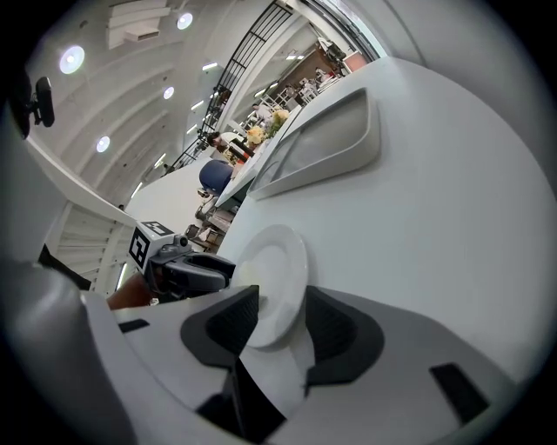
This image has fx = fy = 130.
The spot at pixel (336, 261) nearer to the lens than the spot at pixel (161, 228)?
Yep
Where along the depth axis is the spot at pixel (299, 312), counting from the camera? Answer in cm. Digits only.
10.5
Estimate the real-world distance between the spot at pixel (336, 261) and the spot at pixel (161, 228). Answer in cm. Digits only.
31.6
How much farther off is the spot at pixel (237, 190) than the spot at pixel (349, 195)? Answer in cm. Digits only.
60.3
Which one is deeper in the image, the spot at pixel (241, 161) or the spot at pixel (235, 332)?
spot at pixel (241, 161)
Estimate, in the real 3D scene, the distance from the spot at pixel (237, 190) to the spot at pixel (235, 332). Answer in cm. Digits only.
74.6
